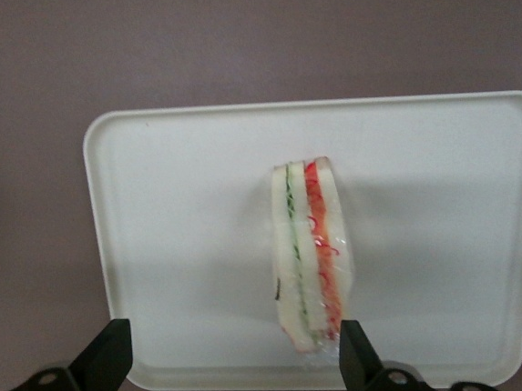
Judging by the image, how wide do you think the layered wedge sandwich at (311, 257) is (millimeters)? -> around 57 millimeters
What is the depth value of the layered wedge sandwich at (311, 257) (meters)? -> around 0.259 meters
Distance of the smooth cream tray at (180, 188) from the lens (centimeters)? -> around 30.8 centimeters
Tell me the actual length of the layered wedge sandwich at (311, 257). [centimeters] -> around 15.1 centimeters
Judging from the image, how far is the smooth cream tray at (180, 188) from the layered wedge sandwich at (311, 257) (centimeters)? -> around 12.9 centimeters
